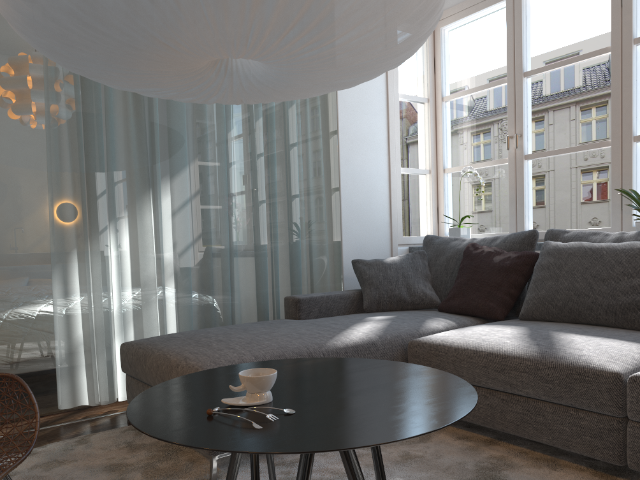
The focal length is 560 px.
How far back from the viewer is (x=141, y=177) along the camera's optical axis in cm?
301

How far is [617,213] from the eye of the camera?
326 cm

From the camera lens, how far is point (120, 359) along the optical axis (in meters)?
2.90

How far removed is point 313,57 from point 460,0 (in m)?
2.75

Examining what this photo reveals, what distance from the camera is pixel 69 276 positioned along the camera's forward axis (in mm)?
2779

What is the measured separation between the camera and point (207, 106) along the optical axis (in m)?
3.25

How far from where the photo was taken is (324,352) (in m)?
2.28

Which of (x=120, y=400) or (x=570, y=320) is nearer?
(x=570, y=320)

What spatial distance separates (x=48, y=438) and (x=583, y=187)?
208 feet

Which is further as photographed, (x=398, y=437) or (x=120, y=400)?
(x=120, y=400)

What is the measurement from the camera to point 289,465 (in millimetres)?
2071

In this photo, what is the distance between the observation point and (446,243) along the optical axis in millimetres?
3511

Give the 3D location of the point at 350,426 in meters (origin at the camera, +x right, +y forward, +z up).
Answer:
(0.06, 1.10, -0.37)

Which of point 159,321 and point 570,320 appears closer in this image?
point 570,320

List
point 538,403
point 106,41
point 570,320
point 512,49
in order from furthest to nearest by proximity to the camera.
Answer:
point 512,49, point 570,320, point 538,403, point 106,41

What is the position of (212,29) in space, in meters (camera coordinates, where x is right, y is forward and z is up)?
(-0.30, 1.65, 0.59)

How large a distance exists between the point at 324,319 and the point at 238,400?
68.1 inches

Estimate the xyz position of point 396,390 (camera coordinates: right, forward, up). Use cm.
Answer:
(19, 137, -37)

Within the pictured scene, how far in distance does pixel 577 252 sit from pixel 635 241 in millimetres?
244

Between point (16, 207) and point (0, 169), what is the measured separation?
0.18 metres

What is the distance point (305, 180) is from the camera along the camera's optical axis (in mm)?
3637

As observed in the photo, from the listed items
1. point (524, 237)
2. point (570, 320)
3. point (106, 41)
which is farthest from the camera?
point (524, 237)

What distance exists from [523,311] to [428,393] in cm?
158
